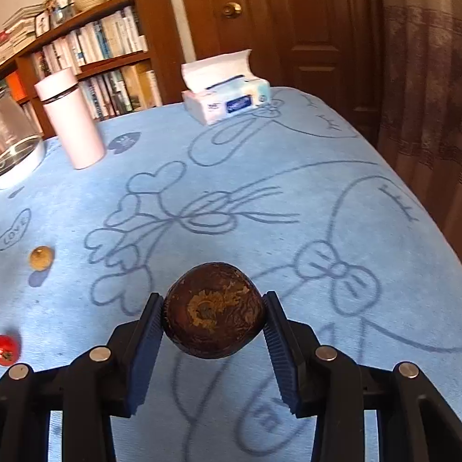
farther from camera: the small tan fruit at <41, 258> or the dark brown wrinkled round fruit at <214, 317>? Answer in a sentence.

The small tan fruit is further away.

9cm of clearance, enough for the dark brown wrinkled round fruit at <214, 317>?

yes

Camera-to-cherry tomato range (centimeters)? Tell me briefly.

17.2cm from the camera.

